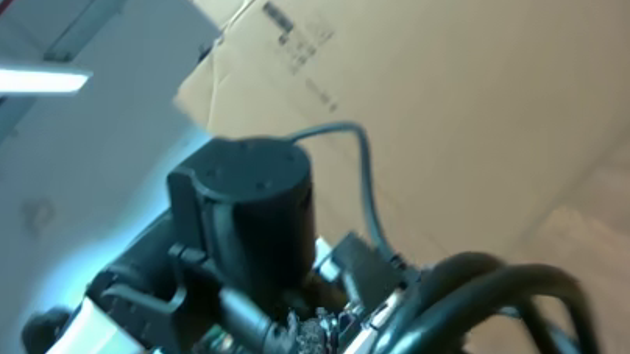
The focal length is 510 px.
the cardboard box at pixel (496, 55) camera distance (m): 0.92
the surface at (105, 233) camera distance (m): 3.90
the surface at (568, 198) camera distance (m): 0.90
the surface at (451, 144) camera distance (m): 0.94
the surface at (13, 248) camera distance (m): 3.97
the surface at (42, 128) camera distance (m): 3.86
